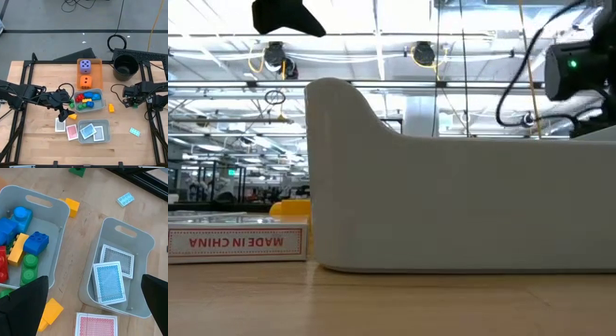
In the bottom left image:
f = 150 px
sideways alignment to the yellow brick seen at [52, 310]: 6.2 centimetres to the left
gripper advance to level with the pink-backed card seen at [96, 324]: 14.0 centimetres
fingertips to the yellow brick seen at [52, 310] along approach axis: 12.7 centimetres
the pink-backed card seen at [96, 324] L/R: right
